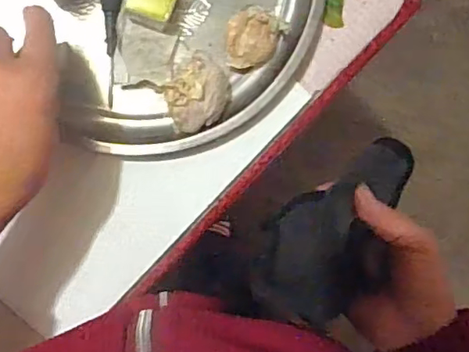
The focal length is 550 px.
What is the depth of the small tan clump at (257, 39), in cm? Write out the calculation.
Edges: (253, 5), (253, 69)
True span ≈ 5.0 cm
Span in the image = 69 − 5 = 64 px
Depth = focal length × true span ÷ span in the image = 550 × 5.0 ÷ 64 = 43.0 cm
